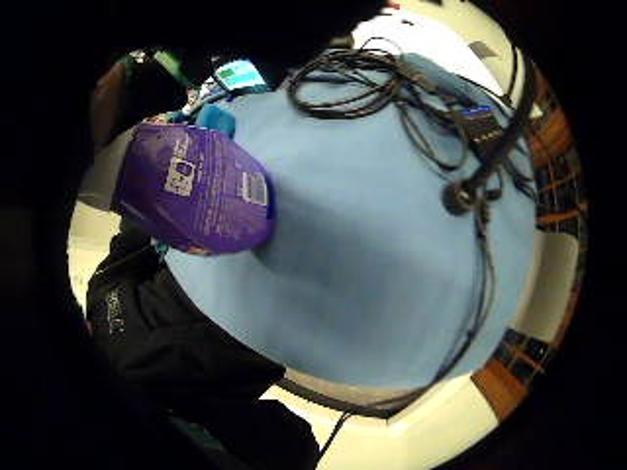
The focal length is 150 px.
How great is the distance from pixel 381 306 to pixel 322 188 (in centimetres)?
13.1

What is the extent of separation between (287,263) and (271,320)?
0.07 m

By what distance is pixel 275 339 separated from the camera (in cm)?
14.5

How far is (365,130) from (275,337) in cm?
26.1

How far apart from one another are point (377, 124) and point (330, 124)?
0.06m

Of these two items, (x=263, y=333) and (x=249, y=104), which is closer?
(x=263, y=333)

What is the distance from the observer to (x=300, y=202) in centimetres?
15.7

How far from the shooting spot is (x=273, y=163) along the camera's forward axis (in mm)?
170

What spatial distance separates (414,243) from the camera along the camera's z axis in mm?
128

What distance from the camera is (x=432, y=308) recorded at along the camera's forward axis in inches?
4.58

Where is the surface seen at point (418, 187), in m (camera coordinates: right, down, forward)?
(0.100, -0.039, 0.132)

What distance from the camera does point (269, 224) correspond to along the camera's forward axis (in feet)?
0.50

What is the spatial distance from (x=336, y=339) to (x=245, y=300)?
11.2 centimetres

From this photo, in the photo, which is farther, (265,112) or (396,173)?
(265,112)

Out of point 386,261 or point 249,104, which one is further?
point 249,104

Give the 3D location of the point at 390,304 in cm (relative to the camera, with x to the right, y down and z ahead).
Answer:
(6.9, 7.6, 12.6)

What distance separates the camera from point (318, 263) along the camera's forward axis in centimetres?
14.6

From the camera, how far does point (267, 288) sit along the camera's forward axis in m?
0.15

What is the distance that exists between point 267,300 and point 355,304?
9.5cm

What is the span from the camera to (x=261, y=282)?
15.7 centimetres

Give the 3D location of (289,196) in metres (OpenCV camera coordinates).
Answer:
(-0.032, -0.031, 0.160)
